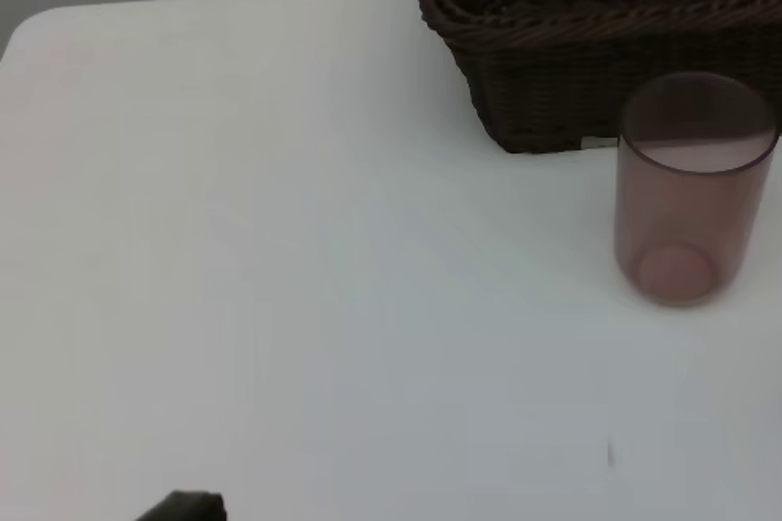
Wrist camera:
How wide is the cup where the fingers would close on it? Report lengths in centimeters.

6.4

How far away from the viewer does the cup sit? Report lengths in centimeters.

39.8

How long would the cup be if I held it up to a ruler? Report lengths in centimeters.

11.5

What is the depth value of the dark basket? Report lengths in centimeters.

48.8

